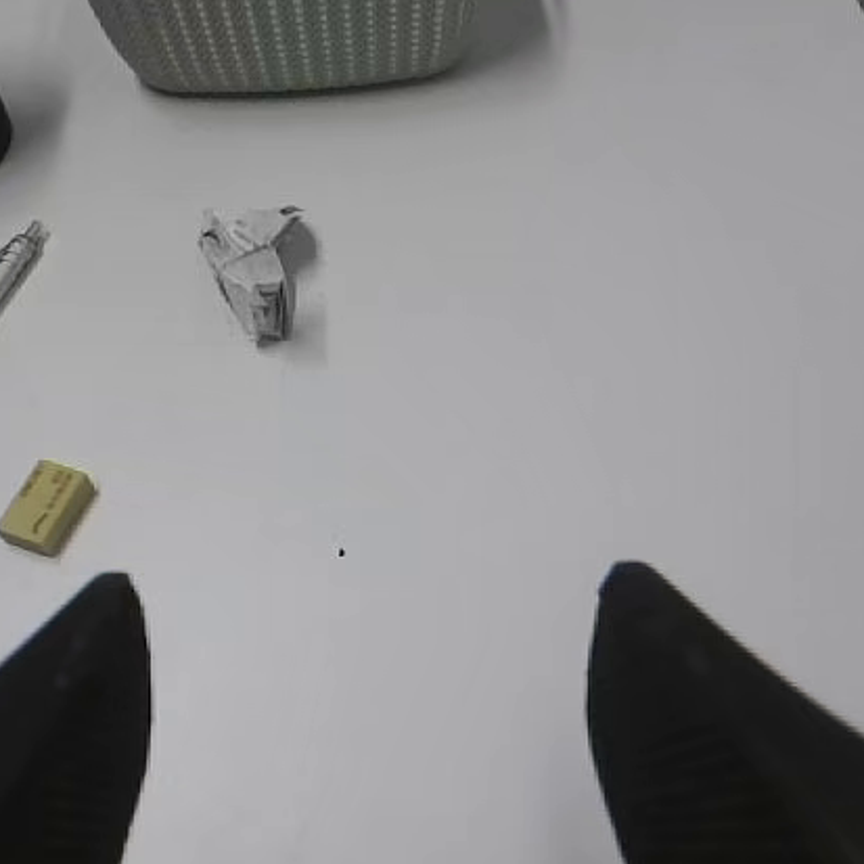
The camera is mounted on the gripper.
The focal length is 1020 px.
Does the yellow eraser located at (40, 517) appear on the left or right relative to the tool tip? left
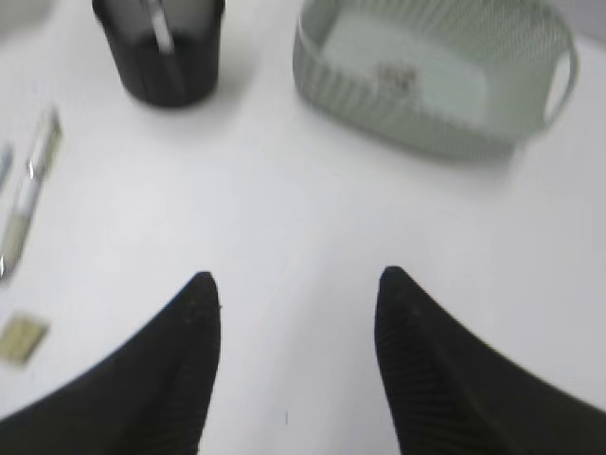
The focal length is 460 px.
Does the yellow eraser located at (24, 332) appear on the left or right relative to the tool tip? left
